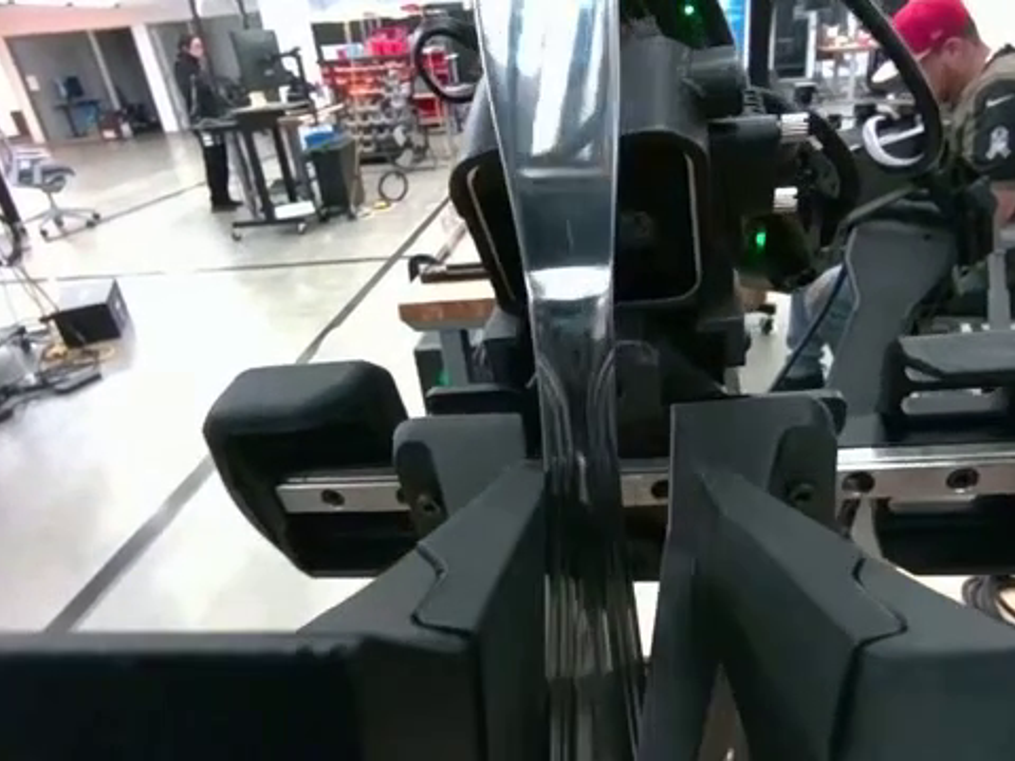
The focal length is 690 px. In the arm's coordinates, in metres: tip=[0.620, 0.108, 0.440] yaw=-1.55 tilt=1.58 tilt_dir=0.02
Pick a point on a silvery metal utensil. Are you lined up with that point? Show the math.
Silvery metal utensil: at (567, 381)
Spot straight below the gripper: (634, 506)
Offset right in the picture ~ -0.009 m
Offset up in the picture ~ 0.003 m
Picture right, in the arm's axes = (cos(yaw), sin(yaw)) = (cos(-1.55), sin(-1.55)) = (0.021, -1.000)
Picture up, in the arm's axes = (-sin(yaw), cos(yaw)) = (1.000, 0.021)
Move = offset right * picture right + offset up * picture up = -0.009 * (0.021, -1.000) + 0.003 * (1.000, 0.021) = (0.003, 0.009) m
Goal = tip + move = (0.620, 0.108) + (0.003, 0.009) = (0.623, 0.117) m
Distance to move = sqrt(0.003**2 + 0.009**2) = 0.009 m
Lined up (within 0.02 m)? 0.009 < 0.02, so yes
